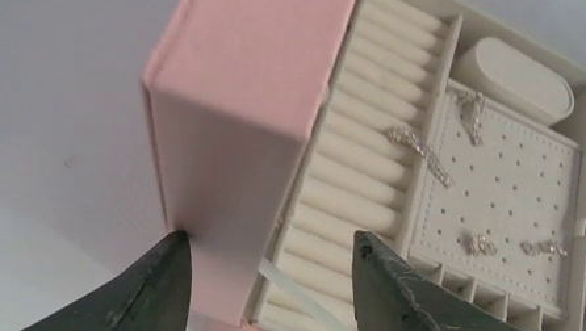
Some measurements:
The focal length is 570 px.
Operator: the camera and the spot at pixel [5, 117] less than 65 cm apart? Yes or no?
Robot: yes
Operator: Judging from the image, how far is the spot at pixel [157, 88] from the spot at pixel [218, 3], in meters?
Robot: 0.018 m
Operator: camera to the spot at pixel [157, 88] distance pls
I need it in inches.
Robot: 3.3 in
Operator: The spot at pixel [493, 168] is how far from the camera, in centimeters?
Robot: 32.0 cm
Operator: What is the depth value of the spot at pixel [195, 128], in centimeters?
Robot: 9.2 cm
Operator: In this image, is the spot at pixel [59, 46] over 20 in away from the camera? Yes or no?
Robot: no
